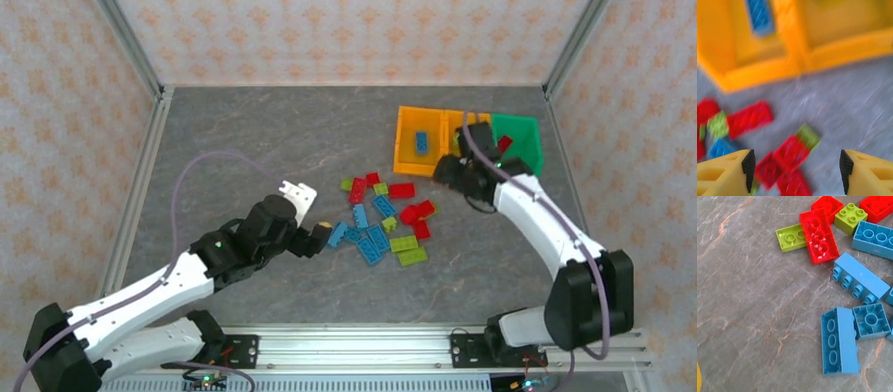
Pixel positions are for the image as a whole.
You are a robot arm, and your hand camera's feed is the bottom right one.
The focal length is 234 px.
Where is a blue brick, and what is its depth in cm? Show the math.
Location: (838, 340)
Edge pixels: (838, 307), (841, 373)
Size in pixels = sqrt((841 - 838)^2 + (373 - 307)^2) = 66 px
Physical size: about 6.2 cm
Distance = focal length * physical size / size in pixels = 234 * 6.2 / 66 = 22.0 cm
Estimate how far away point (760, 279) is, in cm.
29.3
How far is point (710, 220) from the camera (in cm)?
34.1
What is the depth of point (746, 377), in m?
0.243
